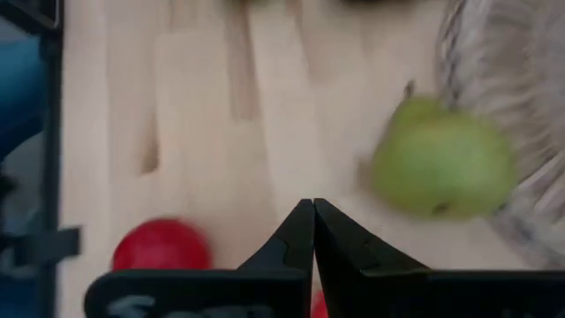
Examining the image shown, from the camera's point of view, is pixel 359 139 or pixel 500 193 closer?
pixel 500 193

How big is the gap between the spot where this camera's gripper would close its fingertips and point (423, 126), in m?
0.100

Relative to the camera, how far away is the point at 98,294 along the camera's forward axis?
3.5cm

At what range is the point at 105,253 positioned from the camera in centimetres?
23.1

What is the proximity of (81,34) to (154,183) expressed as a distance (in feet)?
0.562

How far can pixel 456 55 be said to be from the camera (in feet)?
0.754

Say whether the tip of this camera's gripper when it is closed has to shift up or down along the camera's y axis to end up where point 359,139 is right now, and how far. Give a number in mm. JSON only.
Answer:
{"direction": "up", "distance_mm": 36}

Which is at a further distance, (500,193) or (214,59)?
(214,59)

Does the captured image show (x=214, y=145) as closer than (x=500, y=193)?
No

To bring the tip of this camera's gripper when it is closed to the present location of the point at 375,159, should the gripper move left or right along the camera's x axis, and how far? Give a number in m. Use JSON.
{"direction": "right", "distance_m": 0.049}

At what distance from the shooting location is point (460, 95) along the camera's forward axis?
0.732 ft

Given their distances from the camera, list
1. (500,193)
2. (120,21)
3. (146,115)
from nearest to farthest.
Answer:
(500,193) → (146,115) → (120,21)

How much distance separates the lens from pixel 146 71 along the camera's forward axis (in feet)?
0.853

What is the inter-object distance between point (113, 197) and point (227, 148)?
105mm

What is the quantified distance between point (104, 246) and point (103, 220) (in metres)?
0.021

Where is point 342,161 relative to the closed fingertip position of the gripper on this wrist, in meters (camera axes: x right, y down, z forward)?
(0.036, -0.018, 0.118)

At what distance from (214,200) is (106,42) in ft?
0.617

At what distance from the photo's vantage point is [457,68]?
0.228 metres

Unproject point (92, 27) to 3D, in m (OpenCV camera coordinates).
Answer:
(-0.187, -0.130, 0.275)

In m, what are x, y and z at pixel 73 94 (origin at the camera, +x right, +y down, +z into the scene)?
(-0.196, -0.062, 0.263)

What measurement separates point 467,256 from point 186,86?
26.3cm

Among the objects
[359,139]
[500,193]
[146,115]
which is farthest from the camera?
[146,115]

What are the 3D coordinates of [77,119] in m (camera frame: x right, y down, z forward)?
(-0.188, -0.037, 0.258)

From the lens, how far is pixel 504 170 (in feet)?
0.496

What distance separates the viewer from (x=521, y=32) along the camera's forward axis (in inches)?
9.00

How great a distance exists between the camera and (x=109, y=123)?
254 mm

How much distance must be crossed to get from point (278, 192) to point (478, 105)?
0.170 meters
